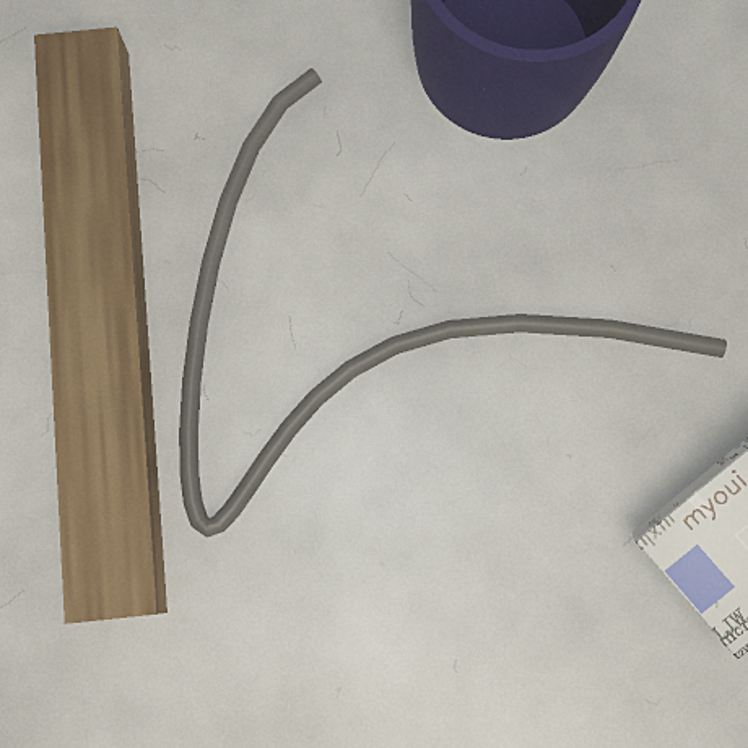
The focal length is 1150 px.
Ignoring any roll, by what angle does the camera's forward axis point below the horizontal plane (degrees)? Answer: 79
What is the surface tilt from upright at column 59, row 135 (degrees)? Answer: 90
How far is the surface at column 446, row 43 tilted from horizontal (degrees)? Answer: 90
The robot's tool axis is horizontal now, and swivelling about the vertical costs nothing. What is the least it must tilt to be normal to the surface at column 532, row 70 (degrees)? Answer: 0
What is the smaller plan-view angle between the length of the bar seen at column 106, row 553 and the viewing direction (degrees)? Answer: 9
